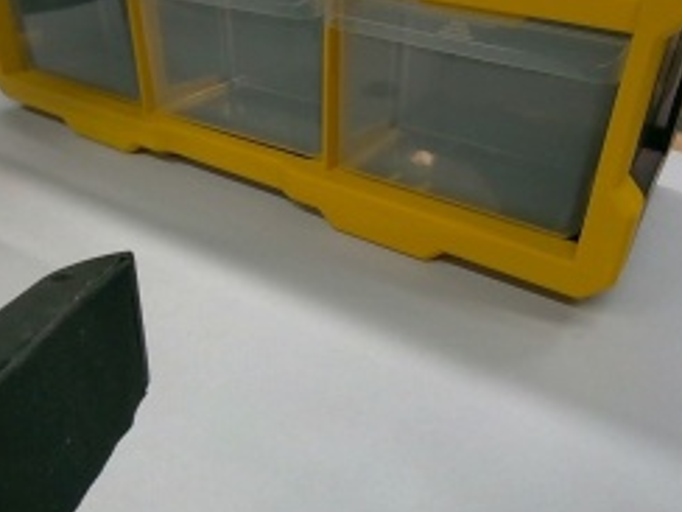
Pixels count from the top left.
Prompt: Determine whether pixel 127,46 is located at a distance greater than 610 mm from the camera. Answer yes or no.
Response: no

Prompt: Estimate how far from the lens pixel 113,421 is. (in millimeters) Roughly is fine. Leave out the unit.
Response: 85

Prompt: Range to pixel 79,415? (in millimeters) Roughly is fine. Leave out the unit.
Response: 77

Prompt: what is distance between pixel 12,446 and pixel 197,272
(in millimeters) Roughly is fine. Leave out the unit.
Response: 193

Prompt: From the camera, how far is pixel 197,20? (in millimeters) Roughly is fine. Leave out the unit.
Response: 295

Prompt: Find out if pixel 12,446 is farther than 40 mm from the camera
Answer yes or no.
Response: yes

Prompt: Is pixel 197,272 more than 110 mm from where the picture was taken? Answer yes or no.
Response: yes

